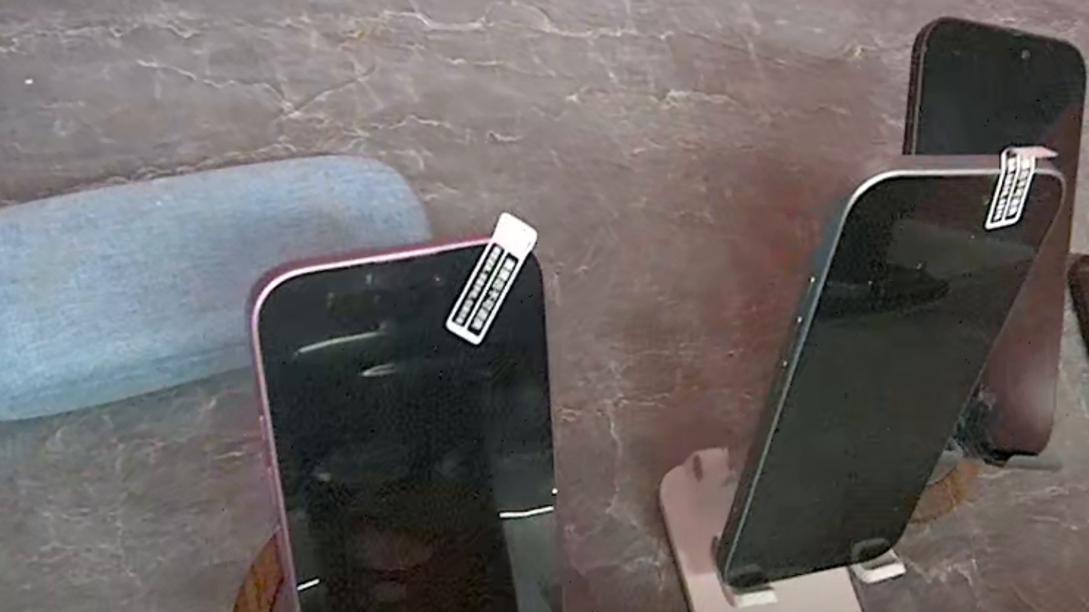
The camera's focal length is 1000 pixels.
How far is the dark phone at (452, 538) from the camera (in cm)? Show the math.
True size ≈ 6.9 cm
Edges: (286, 560), (555, 525)
Size in pixels = √((555 − 286)² + (560 − 525)²) = 271 px
Distance from the camera = focal length × true size / size in pixels = 1000 × 6.9 / 271 = 25.5 cm
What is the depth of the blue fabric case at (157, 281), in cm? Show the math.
True size ≈ 6.3 cm
Edges: (137, 183), (178, 383)
Size in pixels = √((178 − 137)² + (383 − 183)²) = 204 px
Distance from the camera = focal length × true size / size in pixels = 1000 × 6.3 / 204 = 30.9 cm
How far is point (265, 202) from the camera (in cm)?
34.2
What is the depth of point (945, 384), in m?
0.301
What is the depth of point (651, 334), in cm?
41.6
